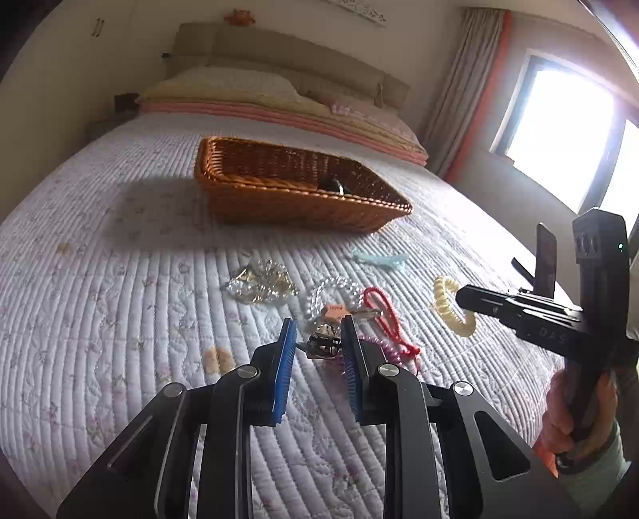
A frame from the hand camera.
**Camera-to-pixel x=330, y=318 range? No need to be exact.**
196 millimeters

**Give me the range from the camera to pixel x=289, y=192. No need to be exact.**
237 millimeters

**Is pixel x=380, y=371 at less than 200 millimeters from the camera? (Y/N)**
Y

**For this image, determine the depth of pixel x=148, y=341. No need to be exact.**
132 millimeters

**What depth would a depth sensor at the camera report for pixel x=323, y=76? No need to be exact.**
1417 millimeters

